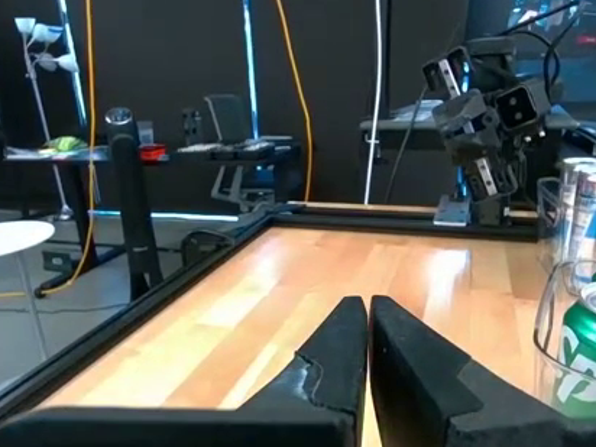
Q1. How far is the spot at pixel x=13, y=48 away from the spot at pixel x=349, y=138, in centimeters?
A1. Roughly 269.3 centimeters

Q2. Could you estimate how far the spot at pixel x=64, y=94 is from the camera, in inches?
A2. Roughly 143.5 inches

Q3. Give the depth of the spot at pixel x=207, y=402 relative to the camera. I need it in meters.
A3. Roughly 0.377 meters

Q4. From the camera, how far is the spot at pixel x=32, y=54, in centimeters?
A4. Roughly 359.7 centimeters

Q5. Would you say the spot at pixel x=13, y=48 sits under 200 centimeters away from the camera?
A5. No

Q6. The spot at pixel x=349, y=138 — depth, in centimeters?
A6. Roughly 295.5 centimeters

